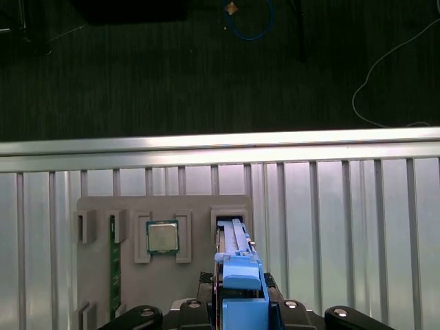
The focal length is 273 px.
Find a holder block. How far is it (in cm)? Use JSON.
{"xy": [97, 276], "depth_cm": 31.6}
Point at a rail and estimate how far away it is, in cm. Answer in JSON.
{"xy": [237, 269], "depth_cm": 13.8}
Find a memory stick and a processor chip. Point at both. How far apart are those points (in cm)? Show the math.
Memory stick: pixel (113, 269), depth ≈ 30.0 cm
Processor chip: pixel (163, 237), depth ≈ 30.7 cm
Gap in the image plane ≈ 6.4 cm
Depth gap = 30.7 − 30.0 = 0.7 cm
Distance = √(gap in the image plane² + depth gap²) = √(6.4² + 0.7²) = 6.4 cm
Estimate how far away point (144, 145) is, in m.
0.326
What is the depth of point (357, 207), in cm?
32.8
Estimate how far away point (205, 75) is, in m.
1.155
